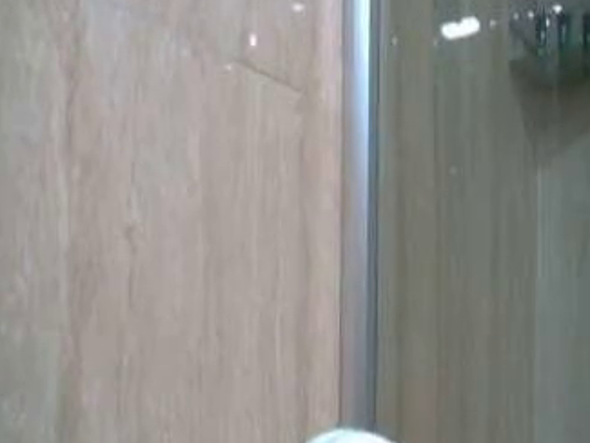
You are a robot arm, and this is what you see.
From the viewpoint of this photo, the spot at pixel <142, 189> is 58 cm away.
From the viewpoint of this photo, the spot at pixel <104, 93> is 55 cm away.
From the viewpoint of this photo, the spot at pixel <413, 295> is 79 cm away.
From the viewpoint of this photo, the spot at pixel <206, 44> is 66 cm away.
From the viewpoint of this photo, the spot at pixel <523, 39> is 73 cm away.
From the viewpoint of this photo, the spot at pixel <456, 242> is 76 cm away.
